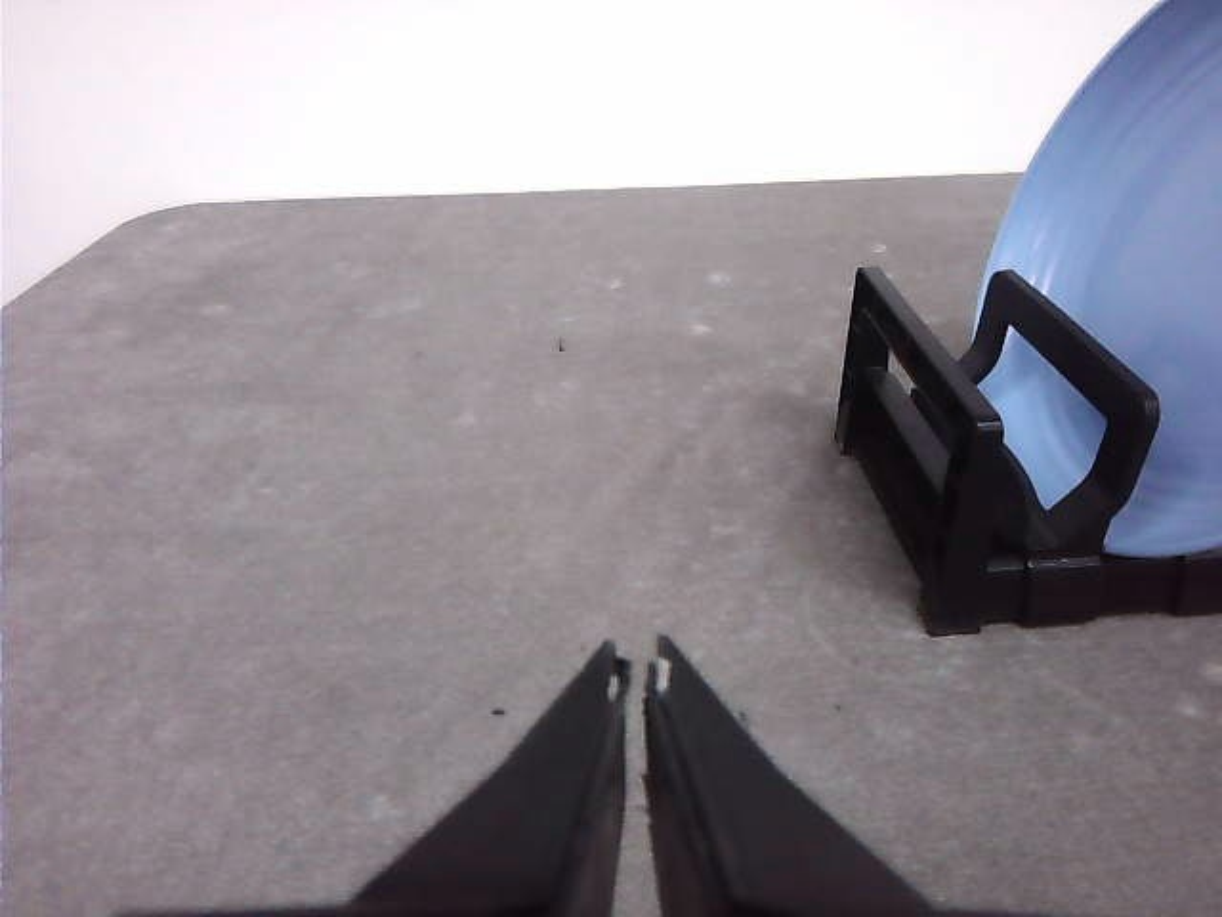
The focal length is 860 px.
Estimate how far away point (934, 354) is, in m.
0.275
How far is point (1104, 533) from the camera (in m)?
0.272
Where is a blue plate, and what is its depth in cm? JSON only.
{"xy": [1114, 220], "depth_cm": 34.2}
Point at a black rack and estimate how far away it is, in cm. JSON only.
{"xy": [995, 558], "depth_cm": 27.8}
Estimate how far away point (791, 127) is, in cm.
67.3
